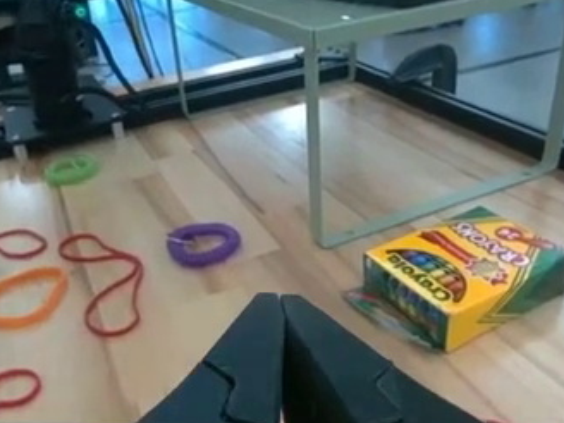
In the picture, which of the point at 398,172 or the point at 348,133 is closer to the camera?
the point at 398,172

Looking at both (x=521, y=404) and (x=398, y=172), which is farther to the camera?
(x=398, y=172)

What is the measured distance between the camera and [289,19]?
359mm

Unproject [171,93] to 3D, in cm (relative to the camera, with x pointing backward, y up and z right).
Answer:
(-67.0, 14.2, -13.5)

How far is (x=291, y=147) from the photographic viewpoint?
1.842ft

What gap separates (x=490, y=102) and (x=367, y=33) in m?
2.859

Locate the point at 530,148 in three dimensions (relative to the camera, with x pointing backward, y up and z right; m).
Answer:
(-0.510, 0.055, 0.217)

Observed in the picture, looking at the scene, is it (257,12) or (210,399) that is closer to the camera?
(210,399)

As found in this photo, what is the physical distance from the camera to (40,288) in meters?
0.376

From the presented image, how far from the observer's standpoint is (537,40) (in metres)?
3.851

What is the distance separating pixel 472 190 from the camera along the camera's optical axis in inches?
18.15

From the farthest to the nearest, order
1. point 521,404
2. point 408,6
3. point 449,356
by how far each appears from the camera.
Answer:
point 408,6 → point 449,356 → point 521,404

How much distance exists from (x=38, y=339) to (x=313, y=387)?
303mm

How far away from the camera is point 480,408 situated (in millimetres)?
276

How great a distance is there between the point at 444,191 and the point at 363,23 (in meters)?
0.176

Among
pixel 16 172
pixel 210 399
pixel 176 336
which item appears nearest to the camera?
pixel 210 399

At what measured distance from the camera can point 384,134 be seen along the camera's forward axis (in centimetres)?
57.3

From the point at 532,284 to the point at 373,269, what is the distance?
0.087 meters

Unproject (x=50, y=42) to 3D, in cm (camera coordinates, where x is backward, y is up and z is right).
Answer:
(-55.0, 17.2, -23.5)

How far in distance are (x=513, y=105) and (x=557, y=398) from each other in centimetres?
288.1

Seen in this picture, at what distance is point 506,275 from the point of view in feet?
1.053

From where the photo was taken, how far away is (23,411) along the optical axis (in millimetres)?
282

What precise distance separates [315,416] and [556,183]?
1.476 ft
